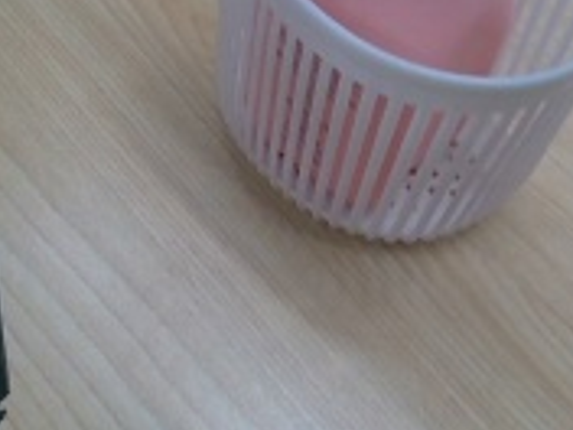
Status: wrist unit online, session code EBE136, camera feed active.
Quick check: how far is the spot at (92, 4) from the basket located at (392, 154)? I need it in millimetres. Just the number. 176
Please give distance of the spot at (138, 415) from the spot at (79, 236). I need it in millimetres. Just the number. 68
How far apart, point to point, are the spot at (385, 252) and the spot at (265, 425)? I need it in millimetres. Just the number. 75
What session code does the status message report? The session code is EBE136.
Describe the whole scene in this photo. A pale container with vertical slots in its sides stands on a light wood-grain surface, partly cut off by the top of the frame. Something pink is visible inside it, and a small dark shape shows at the left edge. Much of the surface is otherwise empty.
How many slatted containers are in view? Just one
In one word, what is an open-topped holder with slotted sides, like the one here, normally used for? Storage
